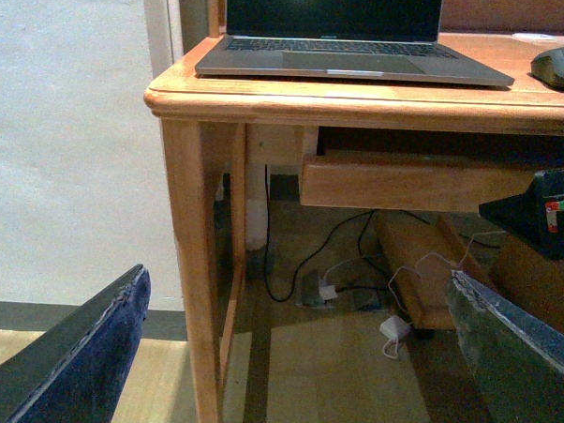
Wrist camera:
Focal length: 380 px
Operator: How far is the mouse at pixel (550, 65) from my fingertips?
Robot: 0.418 meters
